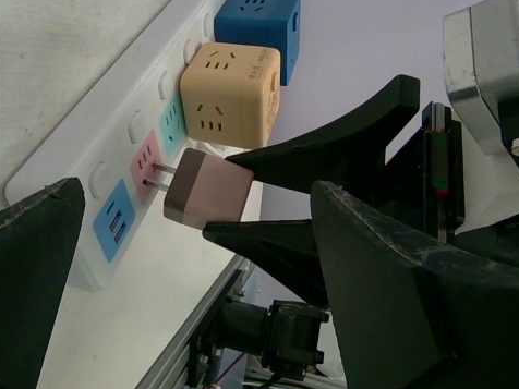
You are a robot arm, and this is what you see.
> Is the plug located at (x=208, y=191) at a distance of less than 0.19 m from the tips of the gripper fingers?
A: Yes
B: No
A
